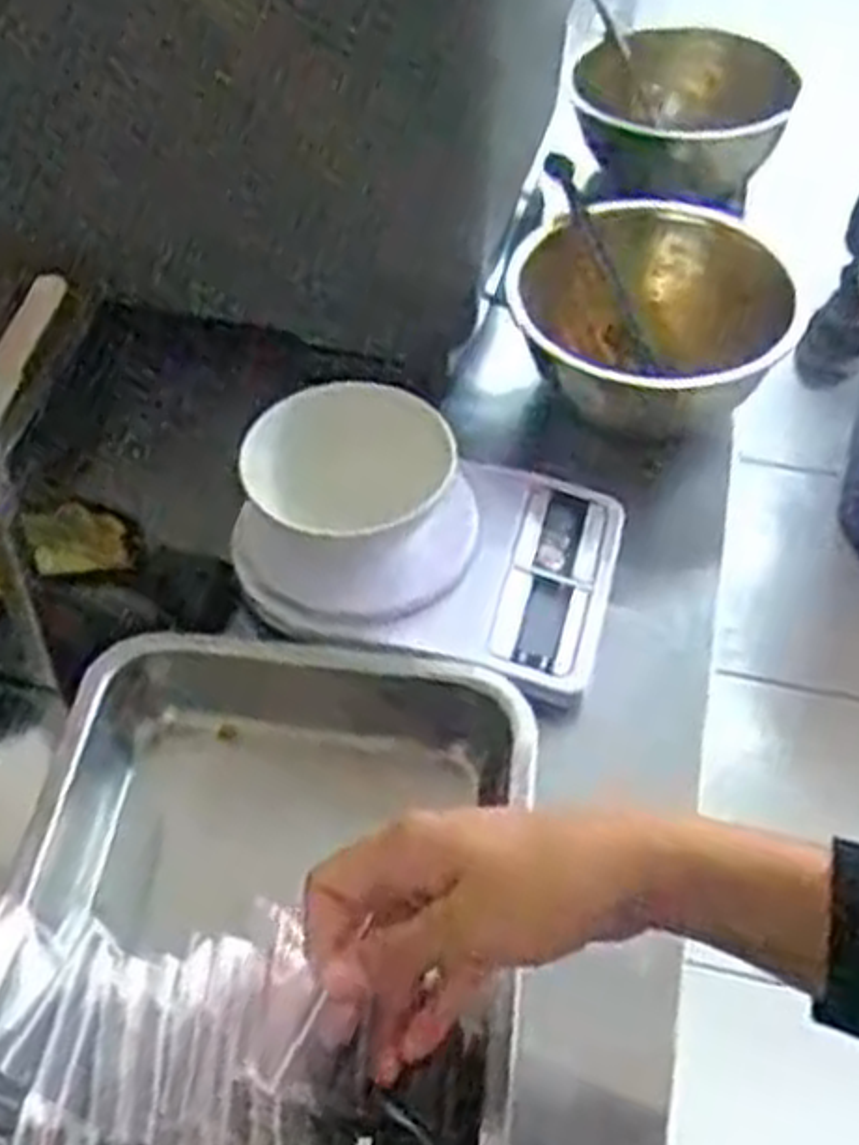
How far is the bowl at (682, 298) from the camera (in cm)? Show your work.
Opposite edges: (507, 307), (798, 307)
Actual span ≈ 17.3 cm
Span in the image = 798 - 507 = 291 px
Focal length ≈ 1340 px
Depth = focal length × actual span / span in the image = 1340 × 17.3 / 291 = 79.7 cm
